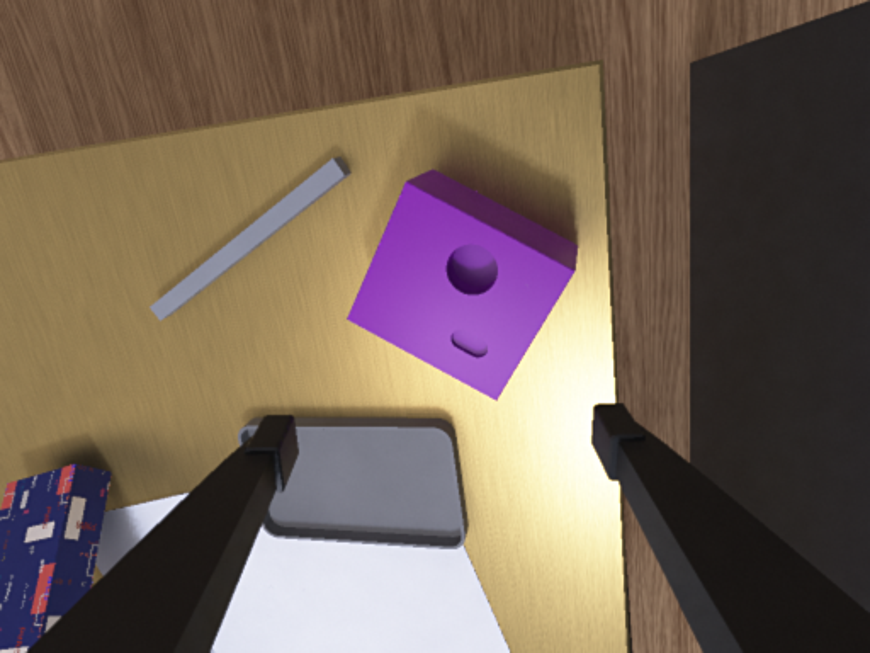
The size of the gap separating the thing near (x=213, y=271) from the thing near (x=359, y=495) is 8.5 cm.
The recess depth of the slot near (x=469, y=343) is 0.4 cm.
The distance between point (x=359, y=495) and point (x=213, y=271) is 17.2 cm.
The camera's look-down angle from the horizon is 65 deg.
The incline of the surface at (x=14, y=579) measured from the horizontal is 46 deg.
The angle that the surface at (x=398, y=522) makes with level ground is 0 deg.
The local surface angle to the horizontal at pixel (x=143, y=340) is 0 deg.
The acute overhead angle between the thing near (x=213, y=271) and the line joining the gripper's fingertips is 34 deg.
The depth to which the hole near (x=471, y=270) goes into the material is 1.4 cm.
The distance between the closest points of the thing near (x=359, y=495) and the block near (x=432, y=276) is 5.4 cm.
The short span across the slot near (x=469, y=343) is 1.1 cm.
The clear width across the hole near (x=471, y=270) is 2.4 cm.
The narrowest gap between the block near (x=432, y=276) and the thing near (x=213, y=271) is 3.9 cm.
